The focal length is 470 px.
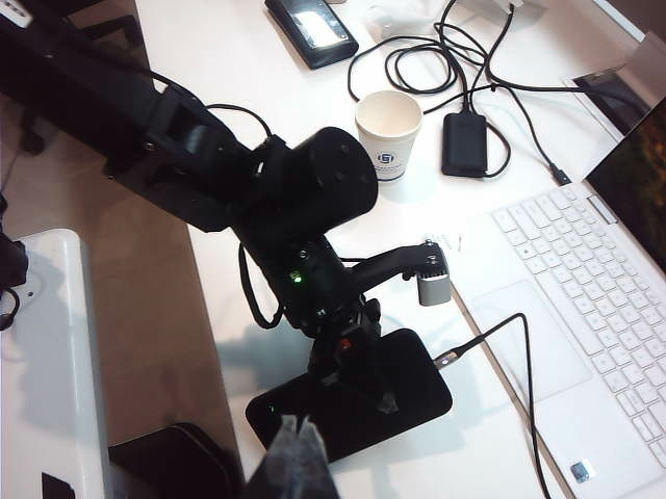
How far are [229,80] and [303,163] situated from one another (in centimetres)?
45.8

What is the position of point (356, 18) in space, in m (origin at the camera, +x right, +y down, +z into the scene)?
(0.028, -0.369, 0.763)

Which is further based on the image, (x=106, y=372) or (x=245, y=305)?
(x=106, y=372)

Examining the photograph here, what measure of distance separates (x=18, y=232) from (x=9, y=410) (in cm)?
124.6

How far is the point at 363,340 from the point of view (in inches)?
13.29

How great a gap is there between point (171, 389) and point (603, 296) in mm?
1063

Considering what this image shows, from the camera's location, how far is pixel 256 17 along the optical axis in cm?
77.2

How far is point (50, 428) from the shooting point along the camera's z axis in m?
0.446

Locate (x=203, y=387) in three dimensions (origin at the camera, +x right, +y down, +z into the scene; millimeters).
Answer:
(-349, 359, 1220)

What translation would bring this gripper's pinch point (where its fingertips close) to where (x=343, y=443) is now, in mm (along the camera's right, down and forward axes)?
(13, 136, 323)

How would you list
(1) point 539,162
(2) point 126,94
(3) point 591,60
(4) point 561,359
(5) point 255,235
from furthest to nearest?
(3) point 591,60 > (1) point 539,162 > (4) point 561,359 > (5) point 255,235 > (2) point 126,94

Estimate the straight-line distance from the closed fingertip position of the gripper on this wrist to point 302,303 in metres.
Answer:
0.244

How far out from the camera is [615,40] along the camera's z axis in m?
0.719

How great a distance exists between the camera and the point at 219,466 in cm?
100.6

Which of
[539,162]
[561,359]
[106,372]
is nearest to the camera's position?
[561,359]

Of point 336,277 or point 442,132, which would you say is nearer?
point 336,277

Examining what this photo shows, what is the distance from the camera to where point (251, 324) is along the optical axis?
495 mm

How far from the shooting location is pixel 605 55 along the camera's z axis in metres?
0.701

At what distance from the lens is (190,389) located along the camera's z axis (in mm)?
1219

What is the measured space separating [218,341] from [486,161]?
37.7 cm

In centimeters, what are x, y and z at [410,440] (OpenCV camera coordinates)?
(6.5, 17.5, 43.2)

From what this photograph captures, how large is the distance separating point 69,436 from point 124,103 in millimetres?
338

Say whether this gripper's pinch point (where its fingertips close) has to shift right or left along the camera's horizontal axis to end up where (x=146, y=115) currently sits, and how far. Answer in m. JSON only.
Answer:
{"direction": "left", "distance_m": 0.102}

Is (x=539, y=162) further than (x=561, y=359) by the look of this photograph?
Yes

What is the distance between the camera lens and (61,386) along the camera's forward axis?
466mm

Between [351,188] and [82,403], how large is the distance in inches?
13.82

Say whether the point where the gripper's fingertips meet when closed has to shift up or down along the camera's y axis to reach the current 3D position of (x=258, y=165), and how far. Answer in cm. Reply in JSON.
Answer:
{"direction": "up", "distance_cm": 9.4}
